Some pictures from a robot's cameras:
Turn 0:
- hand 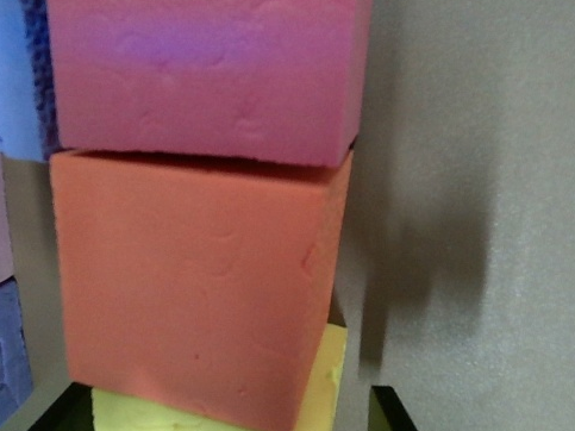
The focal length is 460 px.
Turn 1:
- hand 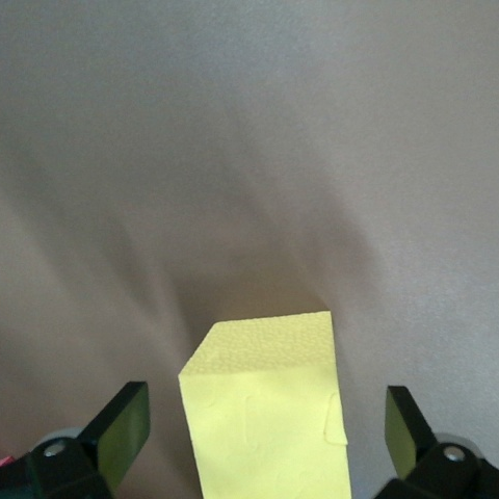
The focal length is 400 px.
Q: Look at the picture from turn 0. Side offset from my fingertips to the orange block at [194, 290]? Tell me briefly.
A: Roughly 0.004 m left.
